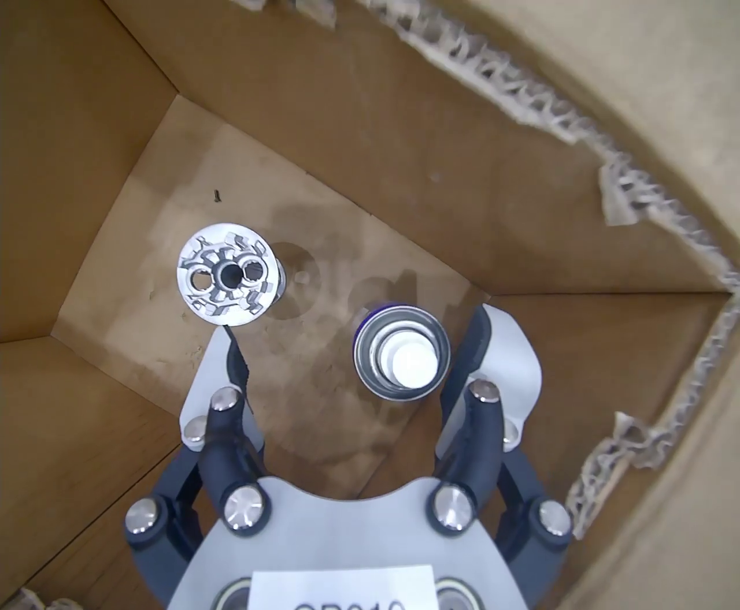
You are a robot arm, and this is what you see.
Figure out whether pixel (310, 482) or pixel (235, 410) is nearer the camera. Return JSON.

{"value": "pixel (235, 410)"}

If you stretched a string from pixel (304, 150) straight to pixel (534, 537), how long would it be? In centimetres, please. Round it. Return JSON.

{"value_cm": 20}

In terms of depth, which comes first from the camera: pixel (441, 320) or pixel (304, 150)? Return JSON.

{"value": "pixel (304, 150)"}

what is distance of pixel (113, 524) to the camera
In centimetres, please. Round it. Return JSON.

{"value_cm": 14}

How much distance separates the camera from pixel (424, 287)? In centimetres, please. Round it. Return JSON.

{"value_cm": 21}

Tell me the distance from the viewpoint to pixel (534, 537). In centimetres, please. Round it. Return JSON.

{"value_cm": 6}

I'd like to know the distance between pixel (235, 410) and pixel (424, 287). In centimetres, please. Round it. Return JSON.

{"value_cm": 16}

